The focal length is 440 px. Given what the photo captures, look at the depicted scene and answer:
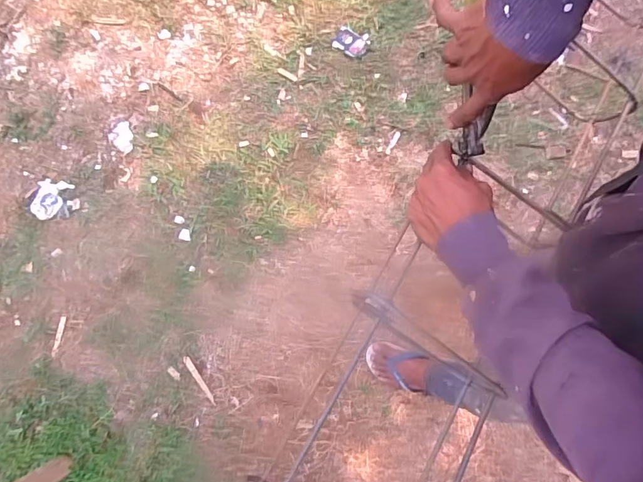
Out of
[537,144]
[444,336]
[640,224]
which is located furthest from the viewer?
[537,144]

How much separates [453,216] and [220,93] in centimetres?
116.1

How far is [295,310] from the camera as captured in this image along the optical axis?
47.61 inches

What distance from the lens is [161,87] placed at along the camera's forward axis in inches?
55.84

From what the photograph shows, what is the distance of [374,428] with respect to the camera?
1.15 m

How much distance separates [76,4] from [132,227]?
32.35 inches

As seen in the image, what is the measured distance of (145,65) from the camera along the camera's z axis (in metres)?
1.44

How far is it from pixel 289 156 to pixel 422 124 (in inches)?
16.58

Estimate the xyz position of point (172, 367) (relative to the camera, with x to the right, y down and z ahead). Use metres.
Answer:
(-0.406, 0.344, 1.202)

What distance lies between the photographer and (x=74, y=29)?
1.46 metres

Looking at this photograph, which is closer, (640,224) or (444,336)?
(640,224)

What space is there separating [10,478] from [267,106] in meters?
1.23

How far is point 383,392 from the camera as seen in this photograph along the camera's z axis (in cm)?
116.3

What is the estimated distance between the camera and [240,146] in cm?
136.5

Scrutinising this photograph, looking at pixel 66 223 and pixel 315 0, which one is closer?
pixel 66 223

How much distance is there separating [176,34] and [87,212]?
0.66 metres

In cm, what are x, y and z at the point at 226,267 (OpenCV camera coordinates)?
(-27.1, 7.6, 125.8)

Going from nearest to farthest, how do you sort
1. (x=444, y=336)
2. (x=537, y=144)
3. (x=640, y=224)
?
1. (x=640, y=224)
2. (x=444, y=336)
3. (x=537, y=144)

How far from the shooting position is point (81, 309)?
124.3 centimetres

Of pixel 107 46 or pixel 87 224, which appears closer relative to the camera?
pixel 87 224

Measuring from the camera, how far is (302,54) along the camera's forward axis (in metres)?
1.44

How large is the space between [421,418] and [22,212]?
1277mm

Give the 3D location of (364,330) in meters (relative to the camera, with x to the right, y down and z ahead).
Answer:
(0.116, 0.241, 1.189)
